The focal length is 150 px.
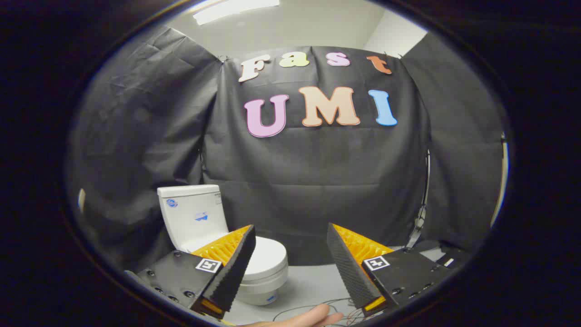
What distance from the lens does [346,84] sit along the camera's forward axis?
30.05 inches

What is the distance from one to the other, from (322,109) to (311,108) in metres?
0.061

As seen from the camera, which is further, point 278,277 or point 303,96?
point 303,96

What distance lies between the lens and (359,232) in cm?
77.6

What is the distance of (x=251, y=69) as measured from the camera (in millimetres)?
858

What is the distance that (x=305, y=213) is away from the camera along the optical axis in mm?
815

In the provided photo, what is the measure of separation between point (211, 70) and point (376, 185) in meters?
1.612

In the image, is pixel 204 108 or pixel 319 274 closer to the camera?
pixel 319 274

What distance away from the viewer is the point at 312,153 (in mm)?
807

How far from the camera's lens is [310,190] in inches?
31.83

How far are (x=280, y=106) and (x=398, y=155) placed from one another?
795 millimetres

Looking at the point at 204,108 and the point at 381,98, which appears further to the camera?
the point at 204,108

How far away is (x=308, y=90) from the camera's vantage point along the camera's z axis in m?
0.786

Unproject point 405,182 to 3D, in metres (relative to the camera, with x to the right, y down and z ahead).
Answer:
(0.688, 0.094, 0.732)

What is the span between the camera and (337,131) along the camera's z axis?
2.564ft

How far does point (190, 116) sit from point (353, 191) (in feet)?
3.812

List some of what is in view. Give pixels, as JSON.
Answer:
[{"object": "small square black-and-white marker", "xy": [208, 265]}]

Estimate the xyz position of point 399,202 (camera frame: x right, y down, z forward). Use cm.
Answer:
(66.2, 23.5, 74.2)
